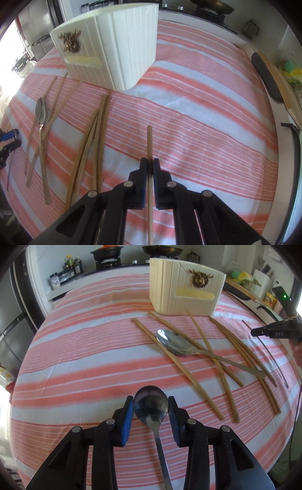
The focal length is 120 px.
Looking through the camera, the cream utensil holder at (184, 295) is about 19.2 centimetres away.
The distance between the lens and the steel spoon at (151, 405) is 10.3 centimetres.
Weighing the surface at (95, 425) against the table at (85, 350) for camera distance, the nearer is the surface at (95, 425).
